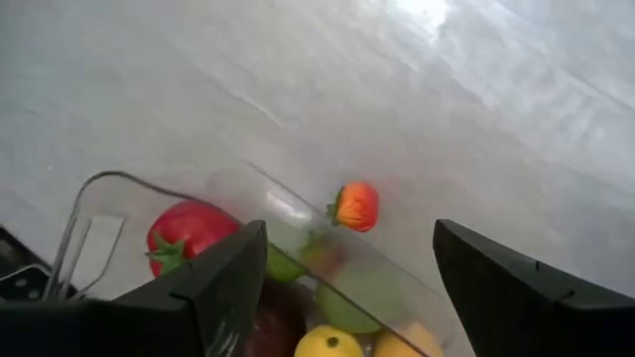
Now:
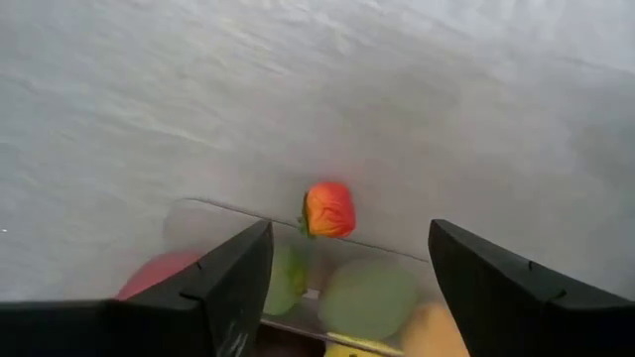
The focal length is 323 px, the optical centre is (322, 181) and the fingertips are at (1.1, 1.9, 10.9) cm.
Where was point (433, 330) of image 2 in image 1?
[409, 341]
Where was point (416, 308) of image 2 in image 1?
[399, 319]
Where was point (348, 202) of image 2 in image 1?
[375, 203]
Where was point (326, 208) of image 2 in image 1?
[357, 200]
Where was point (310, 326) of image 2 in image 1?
[301, 304]
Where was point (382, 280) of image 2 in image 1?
[380, 281]
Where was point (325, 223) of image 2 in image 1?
[352, 213]
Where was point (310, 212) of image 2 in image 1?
[342, 200]
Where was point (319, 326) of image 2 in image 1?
[310, 307]
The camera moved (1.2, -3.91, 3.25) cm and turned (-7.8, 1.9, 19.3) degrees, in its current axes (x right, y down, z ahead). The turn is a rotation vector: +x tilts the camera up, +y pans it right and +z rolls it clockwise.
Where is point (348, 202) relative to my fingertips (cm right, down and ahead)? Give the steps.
Match in image 1: (375, 203)
Lens distortion: small
Corrected for the turn = (375, 203) rotated by (7.8, -1.9, -19.3) degrees = (361, 143)
Parallax in y = 143 - 202 = -59 px
Pixels from centre = 143 - 181 = -38 px
Depth = (focal length * move down - pixels from centre * move ahead) / parallax = (323 * (-3.91) - (-38) * 3.25) / (-59) = (-1262.93 - (-123.5)) / (-59) = -1139.43 / (-59) = 19.3 cm
Right of the camera = (x - centre x) * depth / focal length = (348 - 322) * 19.3 / 323 = 1.6 cm
Down from the camera = (y - centre y) * depth / focal length = (202 - 181) * 19.3 / 323 = 1.3 cm
Offset = (right, down, depth) - fingertips = (1.6, 1.3, 19.3) - (1.1, 1.9, 10.9) = (0.5, -0.6, 8.4) cm
Is that point where the fingertips would close? no
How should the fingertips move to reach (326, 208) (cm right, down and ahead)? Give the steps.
Match in image 1: (357, 200)
Lens distortion: small
Corrected for the turn = (357, 200) rotated by (7.8, -1.9, -19.3) degrees = (343, 146)
Parallax in y = 146 - 208 = -62 px
Pixels from centre = 146 - 181 = -35 px
Depth = (focal length * move down - pixels from centre * move ahead) / parallax = (323 * (-3.91) - (-35) * 3.25) / (-62) = (-1262.93 - (-113.75)) / (-62) = -1149.18 / (-62) = 18.5 cm
Right of the camera = (x - centre x) * depth / focal length = (326 - 322) * 18.5 / 323 = 0.2 cm
Down from the camera = (y - centre y) * depth / focal length = (208 - 181) * 18.5 / 323 = 1.5 cm
Offset = (right, down, depth) - fingertips = (0.2, 1.5, 18.5) - (1.1, 1.9, 10.9) = (-0.9, -0.4, 7.6) cm
Is that point where the fingertips would close? no
